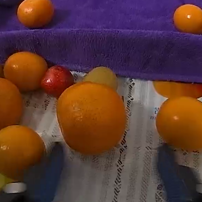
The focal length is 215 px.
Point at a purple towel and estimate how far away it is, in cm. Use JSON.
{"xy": [125, 19], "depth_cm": 21.8}
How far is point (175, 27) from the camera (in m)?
0.197
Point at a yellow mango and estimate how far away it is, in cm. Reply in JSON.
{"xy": [189, 123], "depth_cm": 11.3}
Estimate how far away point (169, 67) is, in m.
0.156
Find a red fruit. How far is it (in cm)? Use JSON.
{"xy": [57, 81], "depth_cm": 15.0}
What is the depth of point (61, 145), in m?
0.114
